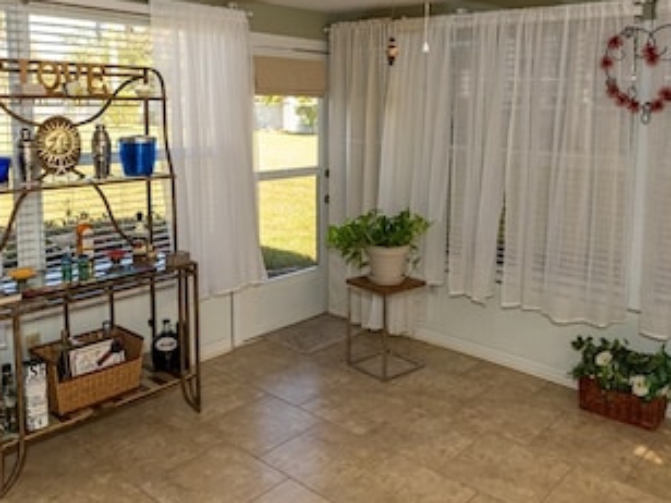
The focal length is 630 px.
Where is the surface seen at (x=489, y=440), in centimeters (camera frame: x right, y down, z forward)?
(78, 93, 319)

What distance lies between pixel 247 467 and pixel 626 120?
8.38 ft

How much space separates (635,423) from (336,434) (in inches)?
61.4

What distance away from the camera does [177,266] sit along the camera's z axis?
10.9 ft

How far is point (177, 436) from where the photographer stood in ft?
10.9

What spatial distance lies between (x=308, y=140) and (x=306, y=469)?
2.44m

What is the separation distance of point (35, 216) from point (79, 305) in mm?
537

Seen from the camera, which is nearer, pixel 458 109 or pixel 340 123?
pixel 458 109

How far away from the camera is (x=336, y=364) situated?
4.11 metres

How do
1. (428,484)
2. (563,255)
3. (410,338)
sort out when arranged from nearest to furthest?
(428,484)
(563,255)
(410,338)

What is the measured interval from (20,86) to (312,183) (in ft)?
7.34

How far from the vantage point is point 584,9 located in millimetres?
3148

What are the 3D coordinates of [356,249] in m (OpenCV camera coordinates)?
(0.14, -0.03, 3.96)

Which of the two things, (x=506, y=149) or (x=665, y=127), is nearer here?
(x=665, y=127)

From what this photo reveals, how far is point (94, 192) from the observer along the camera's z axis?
137 inches

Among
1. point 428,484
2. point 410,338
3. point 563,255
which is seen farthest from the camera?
point 410,338

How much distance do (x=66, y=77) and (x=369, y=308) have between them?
8.20 feet

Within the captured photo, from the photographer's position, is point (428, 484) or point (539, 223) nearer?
point (428, 484)

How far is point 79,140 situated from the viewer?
3.08 m

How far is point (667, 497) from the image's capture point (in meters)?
2.71

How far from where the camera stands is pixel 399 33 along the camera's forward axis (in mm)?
4028

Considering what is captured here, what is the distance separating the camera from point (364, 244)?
3911mm

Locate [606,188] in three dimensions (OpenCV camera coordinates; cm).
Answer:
(148, -35, 328)
